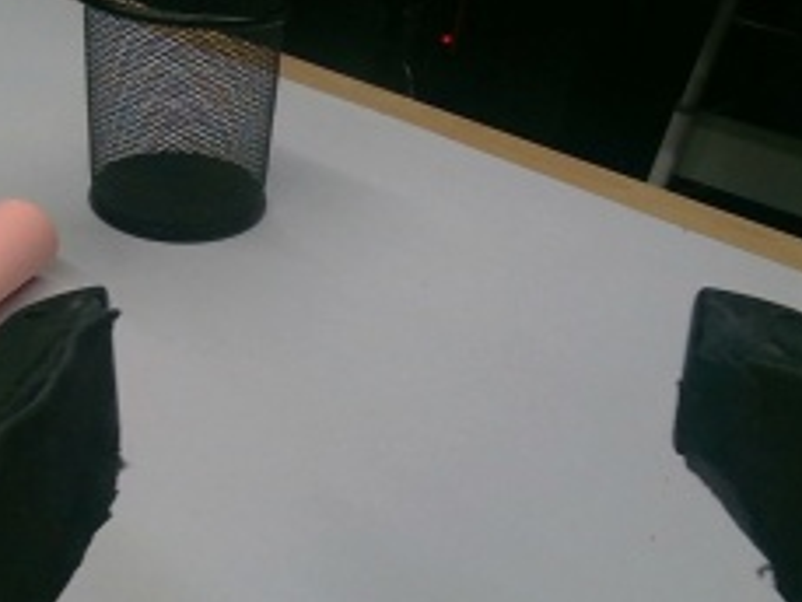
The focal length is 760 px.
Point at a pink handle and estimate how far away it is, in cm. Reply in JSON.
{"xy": [5, 250], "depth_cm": 26.6}
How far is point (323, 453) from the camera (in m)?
0.237
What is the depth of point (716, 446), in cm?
8.4
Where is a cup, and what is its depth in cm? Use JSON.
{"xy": [187, 26], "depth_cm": 28.5}
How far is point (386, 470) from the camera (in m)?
0.234
